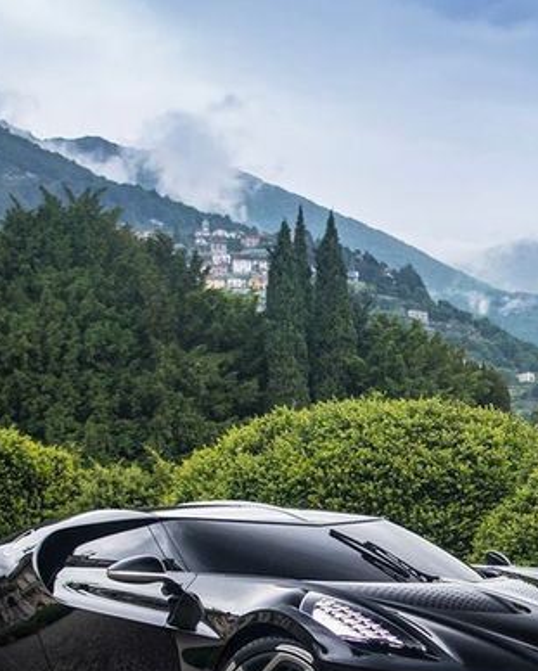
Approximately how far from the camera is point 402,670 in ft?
18.5

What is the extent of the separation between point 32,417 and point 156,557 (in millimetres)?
73507

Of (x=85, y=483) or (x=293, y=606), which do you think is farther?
(x=85, y=483)

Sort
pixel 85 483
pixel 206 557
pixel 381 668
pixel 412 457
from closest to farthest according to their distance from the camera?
pixel 381 668 < pixel 206 557 < pixel 412 457 < pixel 85 483

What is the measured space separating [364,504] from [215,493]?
1540 millimetres

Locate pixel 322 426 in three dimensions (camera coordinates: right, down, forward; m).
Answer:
(0.44, 0.75, 12.92)

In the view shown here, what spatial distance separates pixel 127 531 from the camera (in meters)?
7.12

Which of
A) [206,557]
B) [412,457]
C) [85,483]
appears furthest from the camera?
[85,483]

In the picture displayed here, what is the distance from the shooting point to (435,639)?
5.76 metres

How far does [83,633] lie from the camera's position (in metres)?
6.87

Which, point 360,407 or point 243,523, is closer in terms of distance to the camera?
point 243,523

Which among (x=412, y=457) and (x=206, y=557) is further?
(x=412, y=457)

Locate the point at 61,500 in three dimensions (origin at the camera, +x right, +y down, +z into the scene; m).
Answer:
(-1.99, 1.58, 14.99)

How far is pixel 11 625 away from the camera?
23.9 ft

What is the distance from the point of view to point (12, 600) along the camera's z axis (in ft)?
24.1

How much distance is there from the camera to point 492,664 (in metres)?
5.67

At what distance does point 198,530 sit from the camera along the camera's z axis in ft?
22.5

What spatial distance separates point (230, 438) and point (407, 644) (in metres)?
8.06

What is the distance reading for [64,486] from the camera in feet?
49.6

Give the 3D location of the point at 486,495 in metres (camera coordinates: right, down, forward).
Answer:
(1.70, 1.25, 12.15)

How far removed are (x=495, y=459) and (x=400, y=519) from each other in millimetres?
926

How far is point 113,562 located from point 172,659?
754 mm

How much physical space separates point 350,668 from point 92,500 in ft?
30.9
